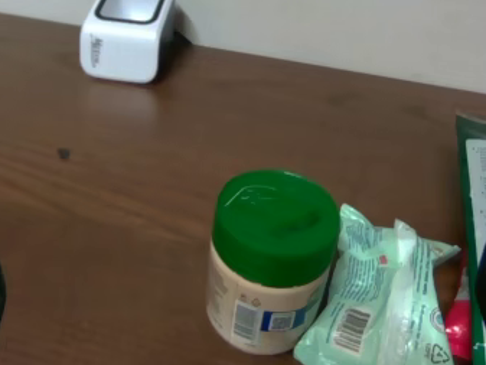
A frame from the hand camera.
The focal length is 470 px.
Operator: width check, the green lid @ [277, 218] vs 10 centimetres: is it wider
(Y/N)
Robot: N
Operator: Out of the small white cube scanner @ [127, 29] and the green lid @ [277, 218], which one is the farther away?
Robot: the small white cube scanner
